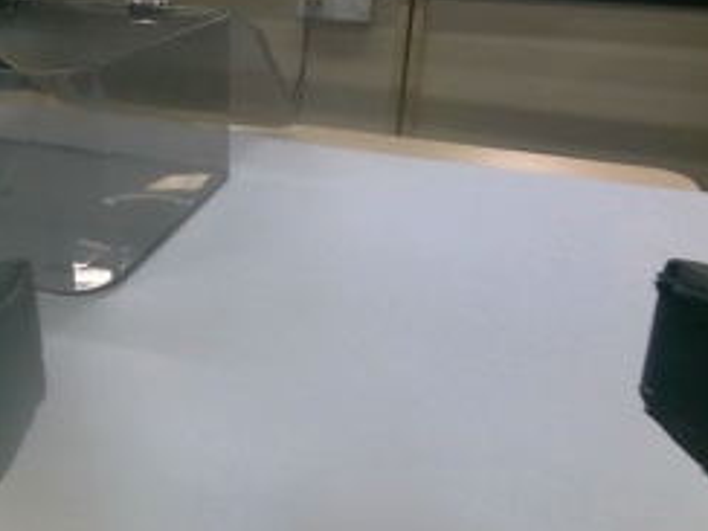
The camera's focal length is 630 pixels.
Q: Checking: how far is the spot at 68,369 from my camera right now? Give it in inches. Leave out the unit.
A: 8.9
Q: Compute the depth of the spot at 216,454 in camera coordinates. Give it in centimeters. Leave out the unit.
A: 20.0
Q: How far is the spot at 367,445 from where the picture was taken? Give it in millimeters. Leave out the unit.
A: 210
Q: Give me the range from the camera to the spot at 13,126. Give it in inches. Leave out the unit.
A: 9.0
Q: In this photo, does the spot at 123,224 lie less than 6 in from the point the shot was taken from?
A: no
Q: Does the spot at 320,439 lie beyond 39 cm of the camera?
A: no
